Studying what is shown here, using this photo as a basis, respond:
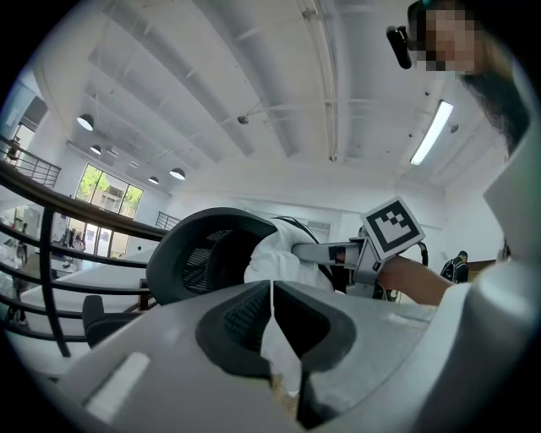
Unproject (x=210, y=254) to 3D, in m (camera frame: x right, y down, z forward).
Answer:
(-0.088, 0.053, 0.168)

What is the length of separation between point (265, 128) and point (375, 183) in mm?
2873

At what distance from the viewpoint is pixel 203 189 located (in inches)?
170.73

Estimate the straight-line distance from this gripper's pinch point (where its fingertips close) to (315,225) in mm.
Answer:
4289

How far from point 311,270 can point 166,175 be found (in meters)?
7.31

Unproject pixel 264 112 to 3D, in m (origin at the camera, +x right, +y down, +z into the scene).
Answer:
(-0.144, -2.066, 2.086)

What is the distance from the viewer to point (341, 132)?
2.03 metres

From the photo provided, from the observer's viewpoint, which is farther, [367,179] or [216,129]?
[216,129]

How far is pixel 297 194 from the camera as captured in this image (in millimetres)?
2998

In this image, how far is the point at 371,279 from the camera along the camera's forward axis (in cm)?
13.2

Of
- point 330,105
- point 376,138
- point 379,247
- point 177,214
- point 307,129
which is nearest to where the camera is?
point 379,247

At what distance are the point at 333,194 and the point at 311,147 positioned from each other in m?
1.30

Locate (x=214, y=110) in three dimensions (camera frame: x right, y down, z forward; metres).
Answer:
(-1.350, -2.529, 2.344)

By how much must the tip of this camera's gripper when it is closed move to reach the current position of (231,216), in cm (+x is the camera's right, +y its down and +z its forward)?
(-5.4, -5.5, 3.2)

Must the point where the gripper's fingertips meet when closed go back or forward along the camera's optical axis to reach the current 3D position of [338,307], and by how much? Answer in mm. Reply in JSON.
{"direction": "back", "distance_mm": 52}

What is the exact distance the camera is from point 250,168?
147.44 inches

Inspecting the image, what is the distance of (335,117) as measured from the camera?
1.78 m

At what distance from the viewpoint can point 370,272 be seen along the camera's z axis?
0.13 m

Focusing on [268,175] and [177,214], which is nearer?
[268,175]

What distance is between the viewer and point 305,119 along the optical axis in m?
2.19

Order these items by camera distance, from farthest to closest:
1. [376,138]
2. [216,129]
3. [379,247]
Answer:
[216,129], [376,138], [379,247]

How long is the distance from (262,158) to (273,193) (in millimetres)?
1288

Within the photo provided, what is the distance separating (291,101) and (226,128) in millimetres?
1785

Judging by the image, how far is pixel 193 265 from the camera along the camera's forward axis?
158 millimetres

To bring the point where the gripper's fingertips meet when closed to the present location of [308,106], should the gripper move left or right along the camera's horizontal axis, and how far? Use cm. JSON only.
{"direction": "right", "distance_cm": 66.1}

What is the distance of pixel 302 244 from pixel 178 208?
20.817ft
